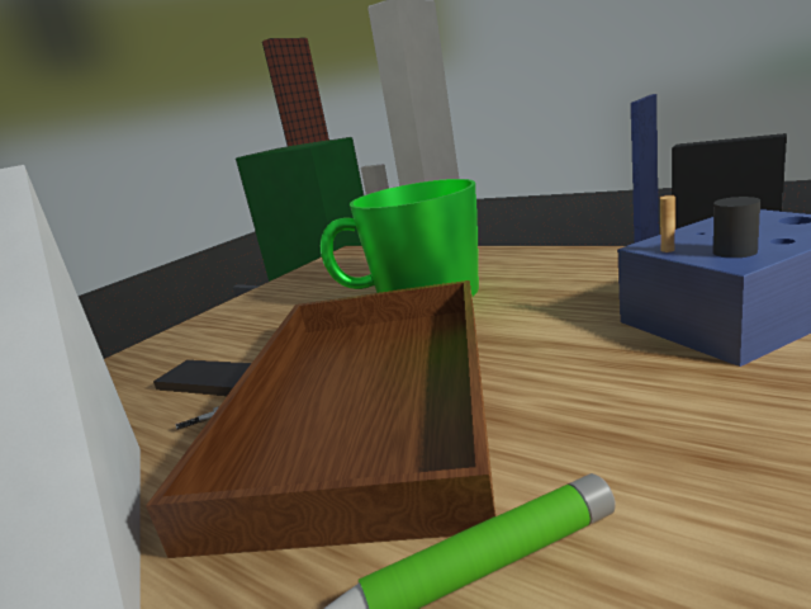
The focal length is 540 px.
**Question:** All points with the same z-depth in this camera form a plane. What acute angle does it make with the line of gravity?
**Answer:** 20 degrees

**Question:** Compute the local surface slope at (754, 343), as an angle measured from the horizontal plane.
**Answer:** 90 degrees

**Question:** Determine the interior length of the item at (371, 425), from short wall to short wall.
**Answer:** 20.2 cm

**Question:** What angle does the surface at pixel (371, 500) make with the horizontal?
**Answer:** 90 degrees

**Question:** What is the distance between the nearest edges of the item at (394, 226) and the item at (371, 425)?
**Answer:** 1.2 cm

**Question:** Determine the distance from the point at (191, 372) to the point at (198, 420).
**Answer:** 6.6 cm

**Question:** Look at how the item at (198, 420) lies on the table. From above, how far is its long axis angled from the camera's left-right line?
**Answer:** 21 degrees

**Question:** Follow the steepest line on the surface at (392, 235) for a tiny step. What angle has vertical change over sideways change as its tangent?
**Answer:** 85 degrees

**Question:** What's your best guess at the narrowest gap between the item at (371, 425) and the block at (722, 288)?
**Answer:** 8.9 cm

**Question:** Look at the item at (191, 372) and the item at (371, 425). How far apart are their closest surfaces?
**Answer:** 0.7 cm

